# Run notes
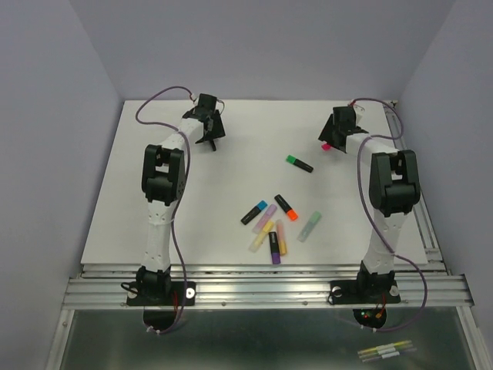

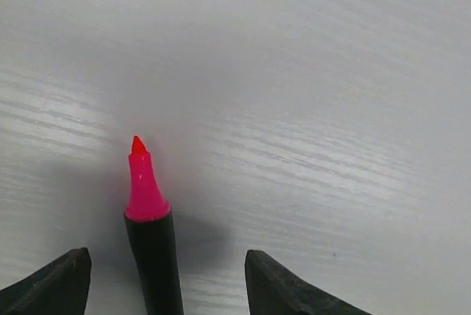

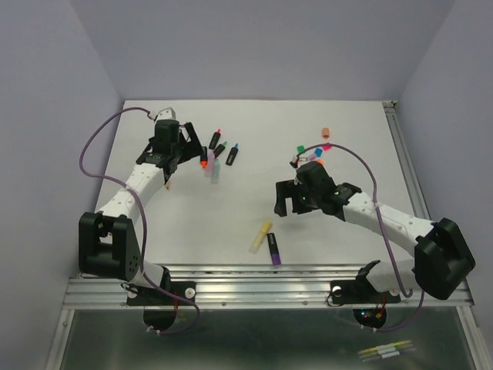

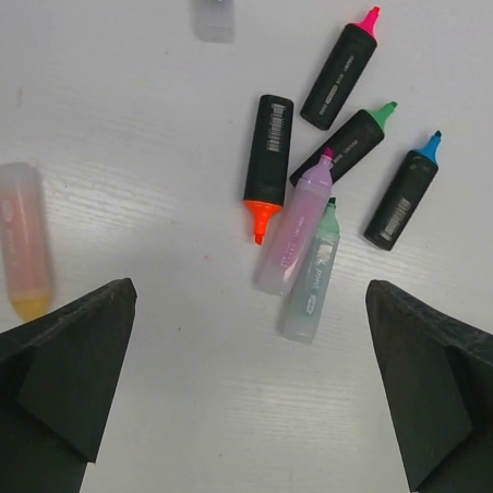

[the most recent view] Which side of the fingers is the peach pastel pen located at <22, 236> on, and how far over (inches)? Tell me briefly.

5.5in to the left.

